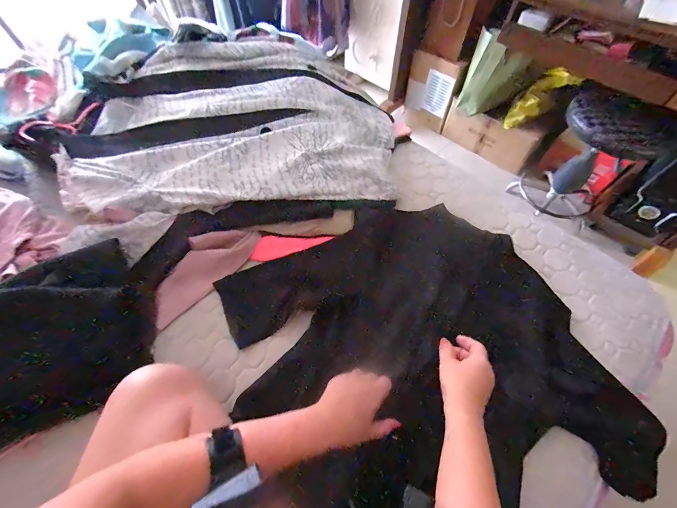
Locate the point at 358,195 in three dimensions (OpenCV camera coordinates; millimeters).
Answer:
(41, -123, 643)

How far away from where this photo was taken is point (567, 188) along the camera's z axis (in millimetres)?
1302

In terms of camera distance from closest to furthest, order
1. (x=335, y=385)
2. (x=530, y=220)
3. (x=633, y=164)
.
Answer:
(x=335, y=385) → (x=530, y=220) → (x=633, y=164)

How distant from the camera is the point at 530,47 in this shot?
46.10 inches

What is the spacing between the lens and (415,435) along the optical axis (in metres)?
0.435

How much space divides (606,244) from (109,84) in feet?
5.731

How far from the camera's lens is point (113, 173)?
21.92 inches

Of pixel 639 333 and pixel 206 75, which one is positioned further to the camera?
pixel 206 75

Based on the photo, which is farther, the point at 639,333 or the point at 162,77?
the point at 162,77

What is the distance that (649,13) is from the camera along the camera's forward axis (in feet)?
2.725

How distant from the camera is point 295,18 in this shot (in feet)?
5.439

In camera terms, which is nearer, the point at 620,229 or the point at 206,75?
the point at 206,75

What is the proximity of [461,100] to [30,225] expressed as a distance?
161.0cm

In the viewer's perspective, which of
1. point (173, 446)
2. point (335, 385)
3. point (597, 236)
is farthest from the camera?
point (597, 236)

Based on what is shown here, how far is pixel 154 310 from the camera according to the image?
55.3 centimetres

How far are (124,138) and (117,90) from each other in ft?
0.442

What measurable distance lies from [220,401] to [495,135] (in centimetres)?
155.1

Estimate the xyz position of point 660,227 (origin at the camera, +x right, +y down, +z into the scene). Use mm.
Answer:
(1197, -100, 1129)

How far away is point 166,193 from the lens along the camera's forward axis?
552 millimetres

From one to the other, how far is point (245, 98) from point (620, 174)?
1.397 meters

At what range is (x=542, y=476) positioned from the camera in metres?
0.439

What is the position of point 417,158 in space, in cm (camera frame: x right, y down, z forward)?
(19.3, -23.2, 73.6)

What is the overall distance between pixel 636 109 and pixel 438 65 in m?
0.798
